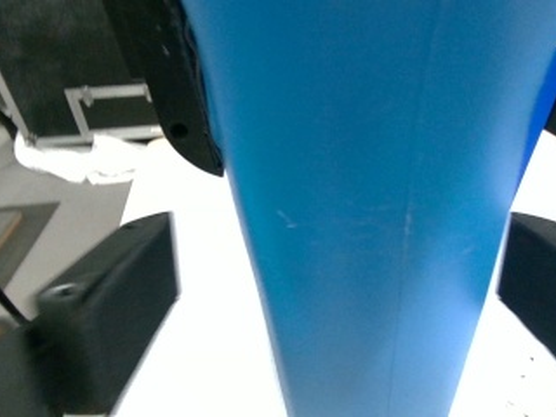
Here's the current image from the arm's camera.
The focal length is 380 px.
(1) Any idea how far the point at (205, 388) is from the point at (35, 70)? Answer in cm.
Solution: 240.1 centimetres or so.
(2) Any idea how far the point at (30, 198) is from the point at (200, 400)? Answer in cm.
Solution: 185.9 centimetres or so.
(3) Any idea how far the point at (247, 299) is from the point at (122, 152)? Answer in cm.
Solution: 199.2 centimetres or so.
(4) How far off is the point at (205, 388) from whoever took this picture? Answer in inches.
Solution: The camera is 9.3 inches from the point at (205, 388).
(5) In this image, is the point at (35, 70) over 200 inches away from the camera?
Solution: no
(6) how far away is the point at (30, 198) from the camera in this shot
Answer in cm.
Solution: About 175.4 centimetres.
